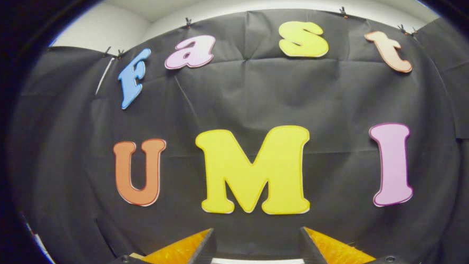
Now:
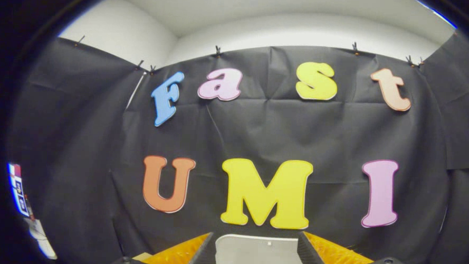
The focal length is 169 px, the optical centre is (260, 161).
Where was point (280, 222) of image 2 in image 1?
[275, 206]
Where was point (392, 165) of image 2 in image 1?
[403, 129]
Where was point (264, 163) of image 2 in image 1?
[247, 133]
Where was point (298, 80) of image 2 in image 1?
[281, 38]
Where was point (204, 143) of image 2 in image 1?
[174, 118]
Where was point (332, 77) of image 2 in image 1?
[321, 35]
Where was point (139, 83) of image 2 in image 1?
[107, 70]
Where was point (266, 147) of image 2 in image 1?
[247, 112]
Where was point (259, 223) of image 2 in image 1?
[248, 209]
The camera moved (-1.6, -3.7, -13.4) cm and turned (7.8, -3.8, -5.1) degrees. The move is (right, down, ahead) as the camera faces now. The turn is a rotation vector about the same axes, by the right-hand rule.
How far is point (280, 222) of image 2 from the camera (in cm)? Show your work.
Match in image 1: (275, 206)
Lens distortion: too large to triangulate
Depth by eye: about 59.7 cm
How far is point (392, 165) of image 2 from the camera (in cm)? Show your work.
Match in image 1: (403, 129)
Lens distortion: too large to triangulate
Depth by eye: about 51.3 cm
